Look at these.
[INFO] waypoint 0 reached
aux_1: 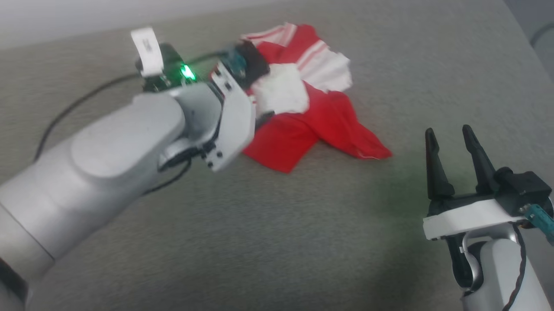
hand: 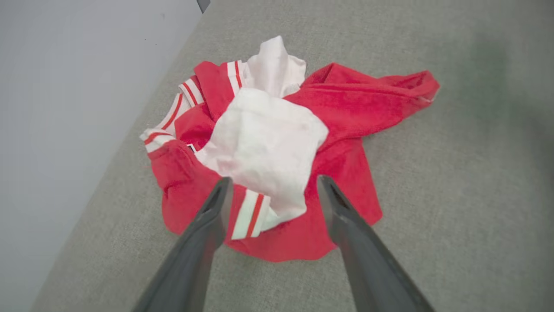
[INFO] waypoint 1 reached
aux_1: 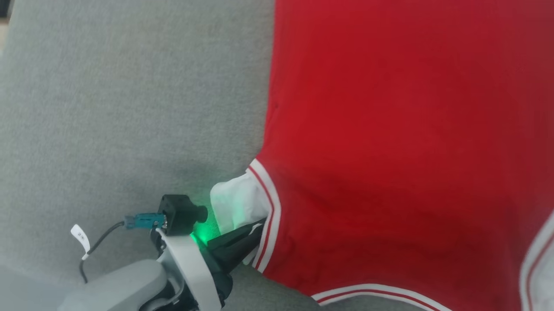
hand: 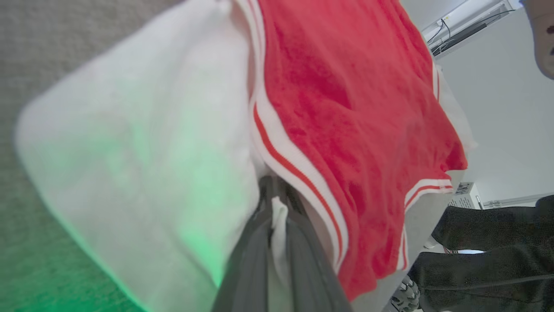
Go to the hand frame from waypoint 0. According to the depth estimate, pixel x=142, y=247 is 0.21 meters from the camera.
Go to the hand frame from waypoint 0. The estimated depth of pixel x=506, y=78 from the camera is 0.25 meters.
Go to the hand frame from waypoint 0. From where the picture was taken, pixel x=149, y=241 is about 0.21 meters away.
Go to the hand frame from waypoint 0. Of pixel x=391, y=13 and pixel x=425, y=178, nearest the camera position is pixel x=425, y=178.
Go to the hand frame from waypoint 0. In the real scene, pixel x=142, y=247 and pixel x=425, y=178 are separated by 0.29 meters, point to point.
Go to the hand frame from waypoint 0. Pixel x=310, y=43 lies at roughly 0.30 meters from the camera.
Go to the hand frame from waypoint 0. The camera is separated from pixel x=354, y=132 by 0.19 meters.
